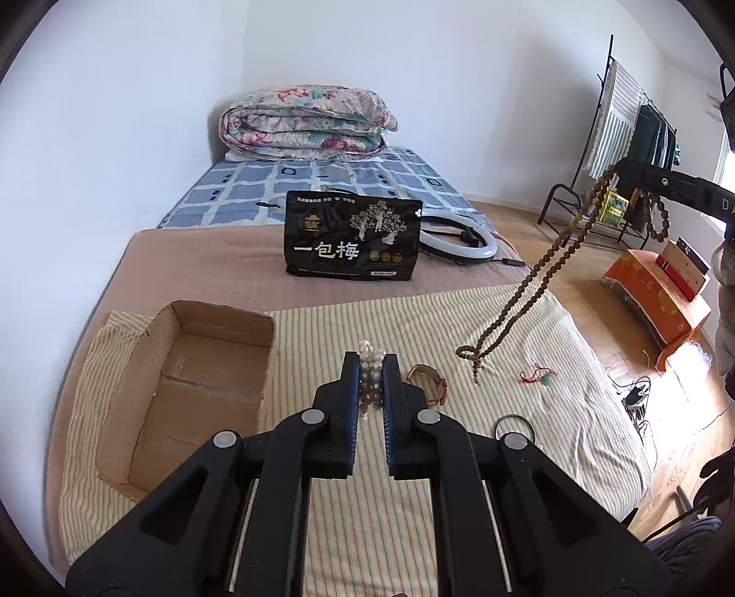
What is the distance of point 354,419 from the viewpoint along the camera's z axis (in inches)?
3.18

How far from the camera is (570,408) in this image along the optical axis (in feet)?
1.131

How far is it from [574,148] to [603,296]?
1.295m

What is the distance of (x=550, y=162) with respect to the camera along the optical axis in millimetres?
1726

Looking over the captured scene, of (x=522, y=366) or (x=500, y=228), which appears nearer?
(x=522, y=366)

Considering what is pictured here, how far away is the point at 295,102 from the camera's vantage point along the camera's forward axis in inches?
35.16

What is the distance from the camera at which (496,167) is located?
5.696 feet

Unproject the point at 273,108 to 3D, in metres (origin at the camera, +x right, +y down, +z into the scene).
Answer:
(-0.367, -0.700, 0.884)

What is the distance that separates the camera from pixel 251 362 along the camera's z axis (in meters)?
0.341

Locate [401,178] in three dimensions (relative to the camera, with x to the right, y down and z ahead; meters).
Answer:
(0.130, -0.439, 1.056)

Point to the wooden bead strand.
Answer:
(528, 294)

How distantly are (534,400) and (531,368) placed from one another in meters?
0.063

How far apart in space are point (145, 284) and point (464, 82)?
1.834m

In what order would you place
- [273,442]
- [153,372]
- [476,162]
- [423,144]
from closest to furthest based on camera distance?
[273,442]
[153,372]
[423,144]
[476,162]

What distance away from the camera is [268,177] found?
2.911 ft

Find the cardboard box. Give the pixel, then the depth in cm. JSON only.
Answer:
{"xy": [202, 391], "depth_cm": 29.3}

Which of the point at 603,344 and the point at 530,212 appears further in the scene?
the point at 530,212

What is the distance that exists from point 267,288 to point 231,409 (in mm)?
229

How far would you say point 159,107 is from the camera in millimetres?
470
